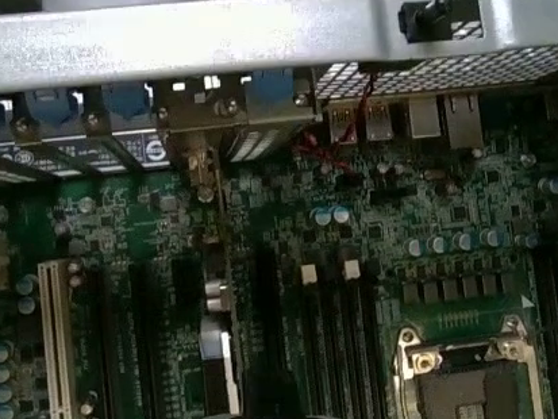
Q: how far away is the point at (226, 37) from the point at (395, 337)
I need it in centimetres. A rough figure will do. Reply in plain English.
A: About 20 centimetres, straight-line.
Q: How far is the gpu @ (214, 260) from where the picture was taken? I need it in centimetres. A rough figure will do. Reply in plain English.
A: I'd estimate 26 centimetres.
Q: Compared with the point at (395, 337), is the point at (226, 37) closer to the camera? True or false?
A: True.
